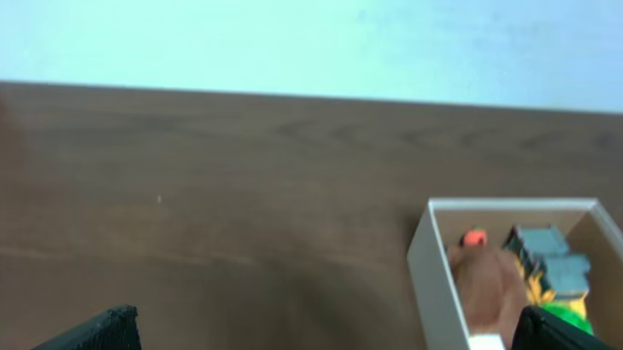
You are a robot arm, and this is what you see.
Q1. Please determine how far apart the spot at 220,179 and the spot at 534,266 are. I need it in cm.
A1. Approx. 39 cm.

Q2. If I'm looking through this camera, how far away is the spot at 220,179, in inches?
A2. Approx. 21 in.

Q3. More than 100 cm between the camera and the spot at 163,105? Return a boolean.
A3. False

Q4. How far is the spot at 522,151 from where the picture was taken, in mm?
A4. Approx. 612 mm.

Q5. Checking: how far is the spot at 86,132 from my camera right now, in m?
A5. Approx. 0.60 m.

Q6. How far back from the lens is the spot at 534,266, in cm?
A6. Approx. 38 cm.

